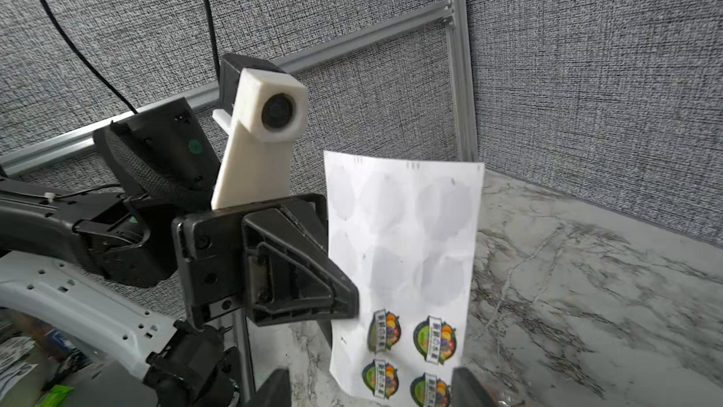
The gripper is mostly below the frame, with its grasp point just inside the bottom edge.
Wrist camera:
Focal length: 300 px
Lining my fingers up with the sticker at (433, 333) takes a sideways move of 3 centimetres right.
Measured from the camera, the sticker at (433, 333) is 13 centimetres away.
